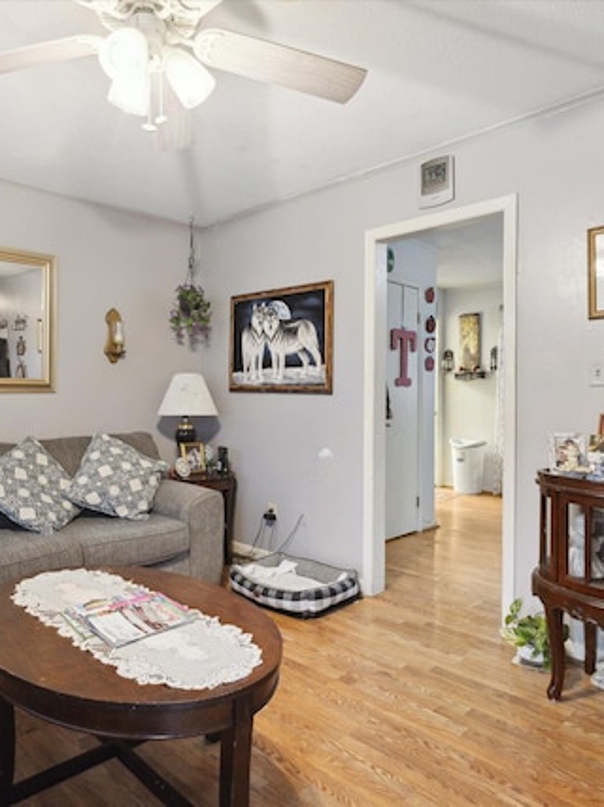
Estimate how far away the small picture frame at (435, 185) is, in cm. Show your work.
Edges: (437, 156), (436, 207)
Real size ≈ 25.9 cm
Size in pixels = √((437 - 436)² + (207 - 156)²) = 51 px
Focal length ≈ 580 px
Depth = focal length × real size / size in pixels = 580 × 25.9 / 51 = 294.5 cm
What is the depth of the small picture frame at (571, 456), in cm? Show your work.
Edges: (569, 432), (569, 474)
Real size ≈ 16.6 cm
Size in pixels = 474 - 432 = 42 px
Depth = focal length × real size / size in pixels = 580 × 16.6 / 42 = 229.2 cm
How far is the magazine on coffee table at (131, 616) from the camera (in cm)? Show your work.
Edges: (66, 614), (197, 612)
Real size ≈ 39.2 cm
Size in pixels = √((197 - 66)² + (614 - 612)²) = 131 px
Depth = focal length × real size / size in pixels = 580 × 39.2 / 131 = 173.6 cm
